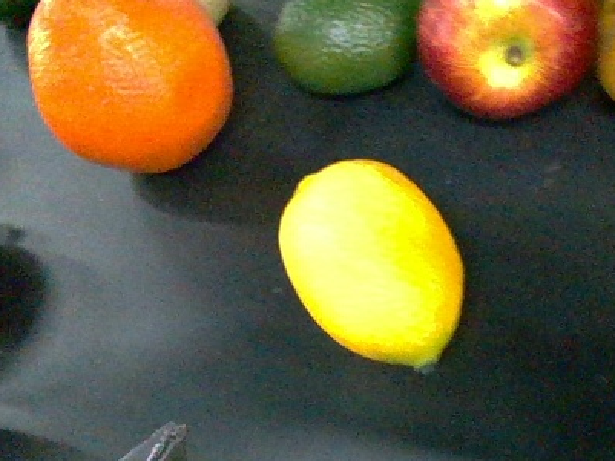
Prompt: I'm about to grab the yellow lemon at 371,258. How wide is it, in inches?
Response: The yellow lemon at 371,258: about 3.5 inches.

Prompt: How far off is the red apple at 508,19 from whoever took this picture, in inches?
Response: I'd say 10.3 inches.

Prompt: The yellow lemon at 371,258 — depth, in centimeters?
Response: The yellow lemon at 371,258 sits about 22.3 centimeters away.

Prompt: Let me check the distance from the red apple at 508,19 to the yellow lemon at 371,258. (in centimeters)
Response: Roughly 12.8 centimeters.

